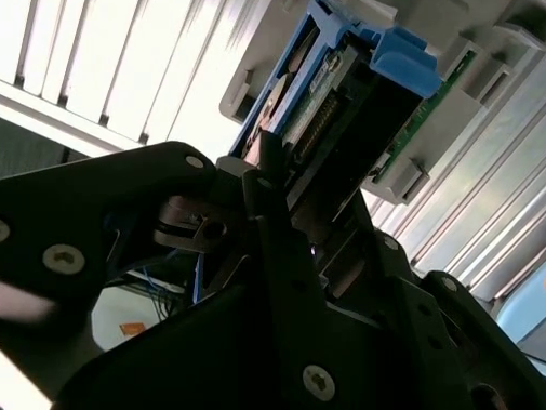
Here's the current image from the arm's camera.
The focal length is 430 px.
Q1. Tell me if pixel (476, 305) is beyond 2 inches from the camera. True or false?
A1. True

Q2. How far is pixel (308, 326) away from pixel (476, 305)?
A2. 66 millimetres

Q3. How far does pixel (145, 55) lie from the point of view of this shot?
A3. 371 millimetres

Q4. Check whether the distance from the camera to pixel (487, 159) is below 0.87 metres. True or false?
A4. True

